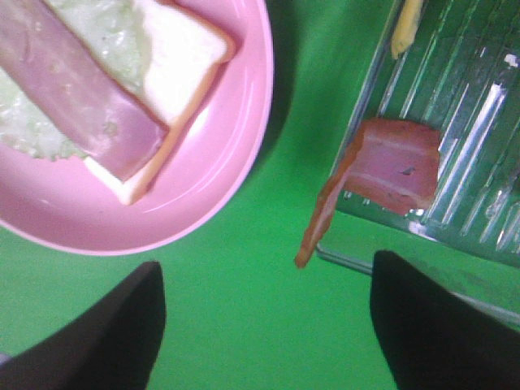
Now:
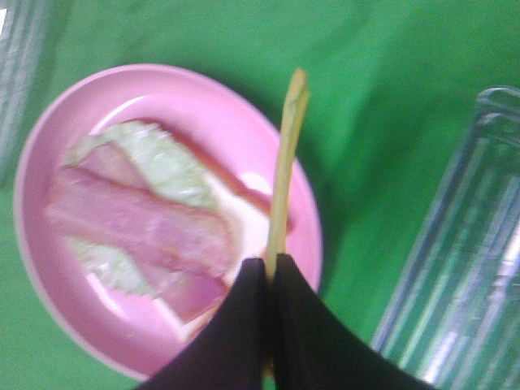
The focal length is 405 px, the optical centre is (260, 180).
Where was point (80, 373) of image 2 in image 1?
[31, 264]
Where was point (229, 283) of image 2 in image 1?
[168, 122]
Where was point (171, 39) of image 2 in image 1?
out of view
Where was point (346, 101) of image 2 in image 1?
out of view
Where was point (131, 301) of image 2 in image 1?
[63, 173]
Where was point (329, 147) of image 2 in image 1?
out of view
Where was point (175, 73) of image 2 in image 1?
out of view
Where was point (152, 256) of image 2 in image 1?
[67, 106]
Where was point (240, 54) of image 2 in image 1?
out of view
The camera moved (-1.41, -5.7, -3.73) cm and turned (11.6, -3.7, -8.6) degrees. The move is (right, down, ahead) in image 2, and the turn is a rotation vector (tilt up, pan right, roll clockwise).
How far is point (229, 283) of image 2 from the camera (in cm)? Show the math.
Same point in image 1: (168, 122)
Lens distortion: small
With the camera's turn undone = (168, 122) rotated by (-11.6, 3.7, 8.6) degrees = (199, 193)
Disparity in y = 193 − 283 = -90 px
Pixels from centre = 193 − 180 = 13 px
Depth = (focal length × move down − pixels from centre × move ahead) / disparity = (405 × (-5.7) − 13 × (-3.73)) / (-90) = (-2308.5 − (-48.49)) / (-90) = -2260.01 / (-90) = 25.1 cm
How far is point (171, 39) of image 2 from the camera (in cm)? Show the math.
Same point in image 1: out of view, so can't triangulate
Estimated depth ≈ 27.6 cm
